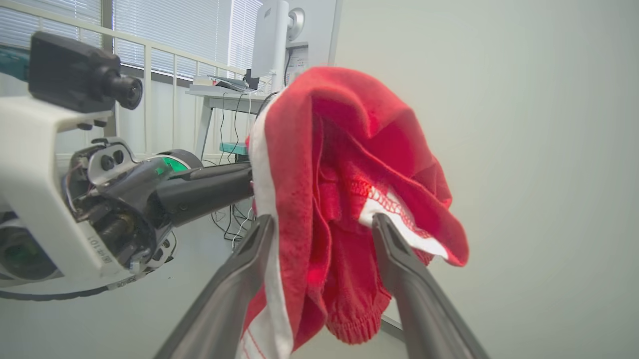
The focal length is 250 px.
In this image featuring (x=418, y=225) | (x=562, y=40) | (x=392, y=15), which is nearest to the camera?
(x=418, y=225)

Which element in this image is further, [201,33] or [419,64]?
[201,33]

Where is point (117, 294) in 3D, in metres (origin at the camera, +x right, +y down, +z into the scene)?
(-0.662, 0.383, 0.787)

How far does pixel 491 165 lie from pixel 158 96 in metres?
2.697

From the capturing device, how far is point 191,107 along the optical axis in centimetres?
231.6

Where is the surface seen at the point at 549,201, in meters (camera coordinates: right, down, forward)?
(0.504, 0.047, 0.511)

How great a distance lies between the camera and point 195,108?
2.305 metres

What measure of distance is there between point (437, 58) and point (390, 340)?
0.833 meters

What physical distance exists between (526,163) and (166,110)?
106.41 inches

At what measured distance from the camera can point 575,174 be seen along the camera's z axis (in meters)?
0.482

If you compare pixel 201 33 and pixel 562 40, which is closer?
pixel 562 40

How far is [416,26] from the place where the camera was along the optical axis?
0.633m

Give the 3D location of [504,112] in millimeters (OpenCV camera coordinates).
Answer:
(426, -152, 542)

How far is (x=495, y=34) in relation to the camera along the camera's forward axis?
21.07 inches

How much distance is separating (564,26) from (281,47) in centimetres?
106.4

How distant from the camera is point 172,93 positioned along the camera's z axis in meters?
2.354

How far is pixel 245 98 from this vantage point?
112.2 cm

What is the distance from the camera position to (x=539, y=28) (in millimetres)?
489

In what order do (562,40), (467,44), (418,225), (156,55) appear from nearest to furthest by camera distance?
(418,225) → (562,40) → (467,44) → (156,55)

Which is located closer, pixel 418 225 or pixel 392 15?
pixel 418 225

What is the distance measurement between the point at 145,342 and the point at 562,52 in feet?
3.936

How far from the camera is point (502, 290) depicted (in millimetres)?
578

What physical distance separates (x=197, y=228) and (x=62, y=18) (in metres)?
1.542
